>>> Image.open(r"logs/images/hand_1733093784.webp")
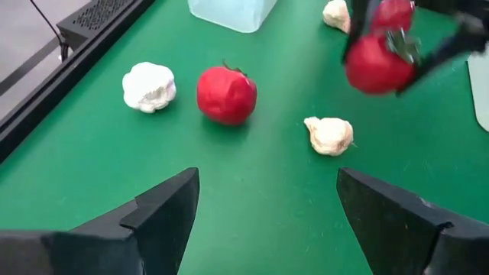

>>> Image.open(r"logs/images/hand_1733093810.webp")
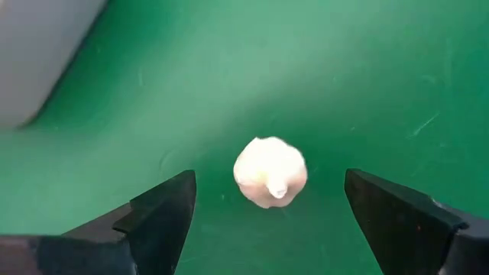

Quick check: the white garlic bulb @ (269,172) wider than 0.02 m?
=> yes
